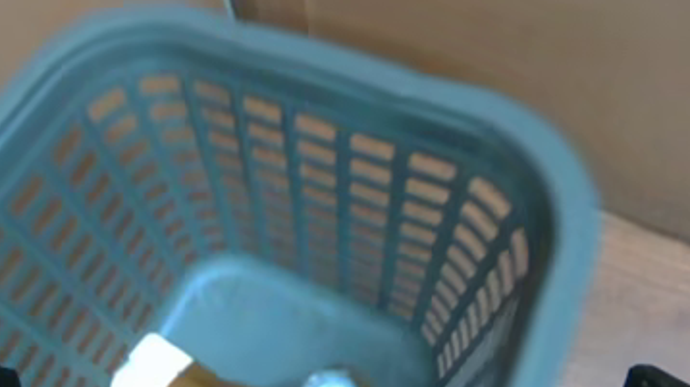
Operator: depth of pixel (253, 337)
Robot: That's 20.1 in.
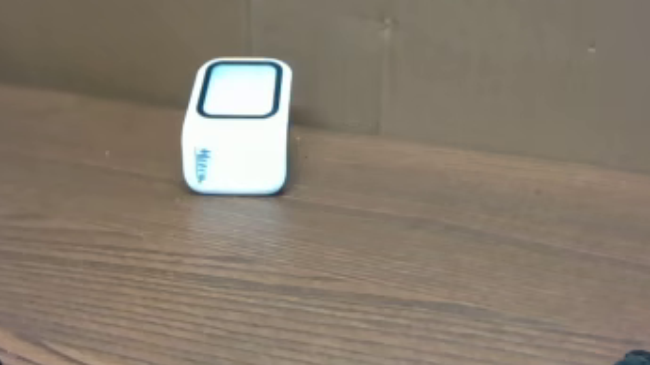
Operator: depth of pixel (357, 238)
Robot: That's 18.8 in.
